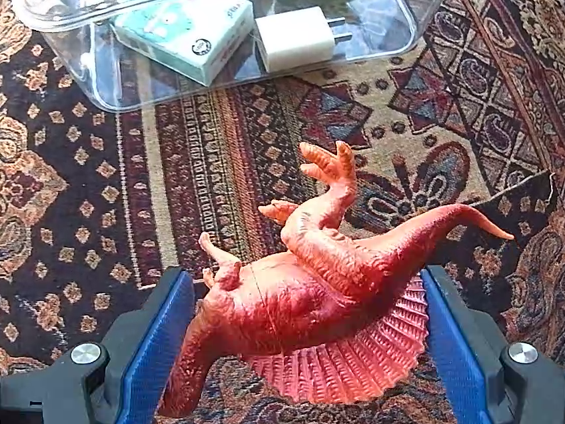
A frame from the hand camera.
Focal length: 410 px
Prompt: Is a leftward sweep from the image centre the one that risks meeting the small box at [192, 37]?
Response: yes

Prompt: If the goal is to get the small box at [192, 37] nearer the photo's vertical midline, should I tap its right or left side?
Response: left

